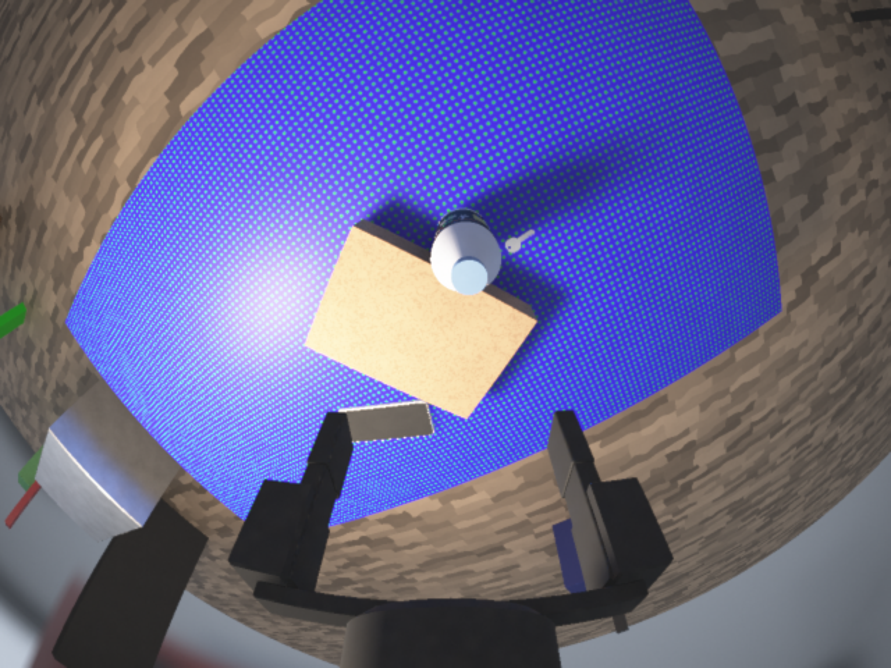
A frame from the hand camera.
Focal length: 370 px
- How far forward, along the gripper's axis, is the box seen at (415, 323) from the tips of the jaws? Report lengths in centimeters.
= 30.0
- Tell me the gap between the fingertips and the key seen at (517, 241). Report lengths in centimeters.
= 36.1
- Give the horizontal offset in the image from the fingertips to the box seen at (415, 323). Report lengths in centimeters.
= left: 4.2
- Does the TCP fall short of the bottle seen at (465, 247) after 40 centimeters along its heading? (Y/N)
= N
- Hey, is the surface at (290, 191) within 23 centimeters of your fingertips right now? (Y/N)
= N
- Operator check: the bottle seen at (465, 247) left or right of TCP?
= right
